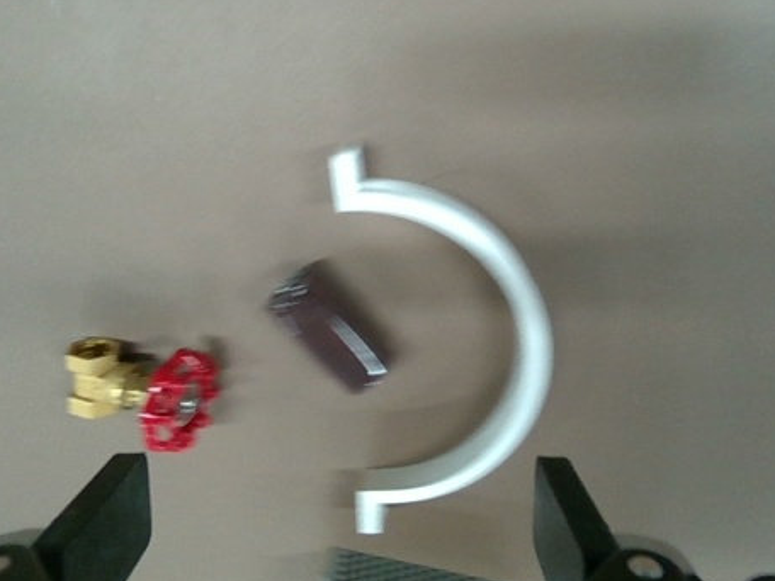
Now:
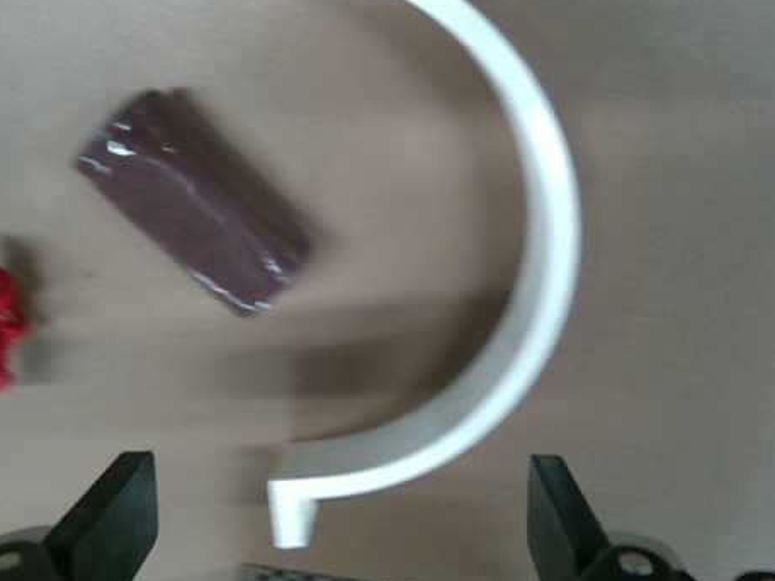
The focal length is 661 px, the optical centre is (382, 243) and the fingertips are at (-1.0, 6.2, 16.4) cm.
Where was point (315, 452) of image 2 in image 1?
[385, 475]
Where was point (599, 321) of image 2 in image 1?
[563, 405]
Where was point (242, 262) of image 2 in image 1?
[355, 364]
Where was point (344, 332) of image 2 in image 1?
[408, 403]
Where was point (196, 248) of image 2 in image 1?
[328, 353]
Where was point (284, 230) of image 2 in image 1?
[379, 345]
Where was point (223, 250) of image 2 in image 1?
[345, 357]
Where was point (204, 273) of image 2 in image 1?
[330, 367]
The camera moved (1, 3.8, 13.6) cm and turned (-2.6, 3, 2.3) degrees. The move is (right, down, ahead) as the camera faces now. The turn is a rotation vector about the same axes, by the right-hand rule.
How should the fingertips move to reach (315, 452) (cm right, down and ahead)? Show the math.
Same point in image 1: (385, 475)
Lens distortion: small
Without the rotation = (385, 475) rotated by (2.6, -3, -2.3) degrees = (359, 442)
Parallax in x = 359 - 315 = 44 px
Pixels from centre = 359 - 382 = -23 px
Depth = (focal length * move right - pixels from centre * move ahead) / parallax = (661 * 1 - (-23) * 13.6) / 44 = (661 - (-312.8)) / 44 = 973.8 / 44 = 22.1 cm
Right of the camera = (x - centre x) * depth / focal length = (315 - 382) * 22.1 / 661 = -2.2 cm
Down from the camera = (y - centre y) * depth / focal length = (452 - 243) * 22.1 / 661 = 7.0 cm
From the fingertips = (right, down, depth) - fingertips = (-2.2, 7.0, 22.1) - (-1.0, 6.2, 16.4) = (-1.2, 0.8, 5.7) cm
Between the fingers? no
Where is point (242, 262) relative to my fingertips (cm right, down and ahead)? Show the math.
Same point in image 1: (355, 364)
Lens distortion: small
Without the rotation = (355, 364) rotated by (2.6, -3, -2.3) degrees = (325, 335)
Parallax in x = 325 - 242 = 83 px
Pixels from centre = 325 - 382 = -57 px
Depth = (focal length * move right - pixels from centre * move ahead) / parallax = (661 * 1 - (-57) * 13.6) / 83 = (661 - (-775.2)) / 83 = 1436.2 / 83 = 17.3 cm
Right of the camera = (x - centre x) * depth / focal length = (242 - 382) * 17.3 / 661 = -3.7 cm
Down from the camera = (y - centre y) * depth / focal length = (262 - 243) * 17.3 / 661 = 0.5 cm
From the fingertips = (right, down, depth) - fingertips = (-3.7, 0.5, 17.3) - (-1.0, 6.2, 16.4) = (-2.7, -5.7, 0.9) cm
Between the fingers? no
